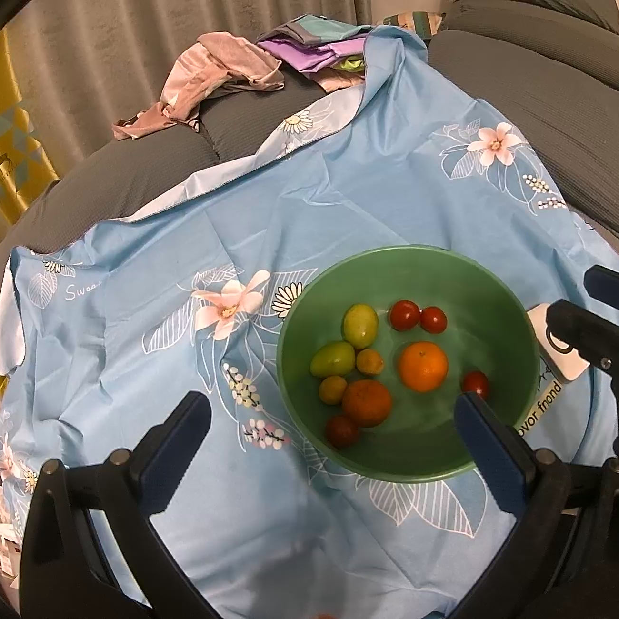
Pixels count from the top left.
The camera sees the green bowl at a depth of 253 millimeters.
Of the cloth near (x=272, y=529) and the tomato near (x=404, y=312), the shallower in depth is the cloth.
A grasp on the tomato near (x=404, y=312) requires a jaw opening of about 32 millimeters.
